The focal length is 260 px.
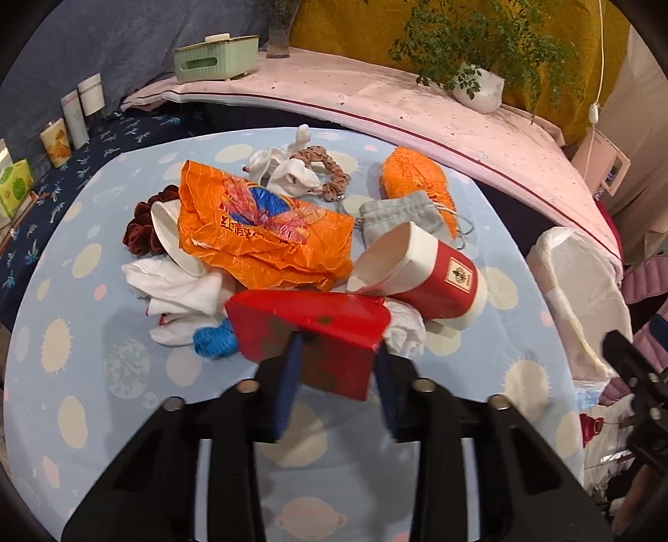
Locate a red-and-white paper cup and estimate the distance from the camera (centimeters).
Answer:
(434, 274), 13.1 centimeters

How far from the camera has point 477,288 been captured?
5.87 inches

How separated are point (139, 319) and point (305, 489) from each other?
0.18m

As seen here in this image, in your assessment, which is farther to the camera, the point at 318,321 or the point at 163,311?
the point at 163,311

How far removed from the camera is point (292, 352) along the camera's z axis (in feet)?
0.33

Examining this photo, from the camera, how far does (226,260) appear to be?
0.483ft

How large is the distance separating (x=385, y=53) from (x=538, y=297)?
3.315ft

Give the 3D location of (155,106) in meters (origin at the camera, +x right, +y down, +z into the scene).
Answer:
(-0.498, -0.457, 0.471)

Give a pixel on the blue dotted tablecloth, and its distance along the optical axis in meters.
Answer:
(125, 375), 0.135 meters

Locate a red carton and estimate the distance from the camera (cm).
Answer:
(309, 325), 11.9 cm

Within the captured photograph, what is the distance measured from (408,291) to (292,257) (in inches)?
3.14

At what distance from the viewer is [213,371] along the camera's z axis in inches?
6.01

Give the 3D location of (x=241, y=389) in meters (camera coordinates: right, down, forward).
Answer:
(-0.030, 0.039, 0.073)

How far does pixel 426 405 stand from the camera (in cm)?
6.8

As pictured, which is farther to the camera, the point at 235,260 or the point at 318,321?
the point at 235,260

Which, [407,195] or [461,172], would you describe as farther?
[461,172]

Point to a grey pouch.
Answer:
(401, 217)

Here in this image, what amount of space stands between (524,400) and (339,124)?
441 millimetres

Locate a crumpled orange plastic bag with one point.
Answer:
(259, 234)

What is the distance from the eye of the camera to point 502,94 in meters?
0.63

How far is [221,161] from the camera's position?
29.2 cm

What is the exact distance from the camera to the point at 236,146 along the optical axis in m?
0.32

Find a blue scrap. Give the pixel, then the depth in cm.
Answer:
(212,340), 15.4 cm
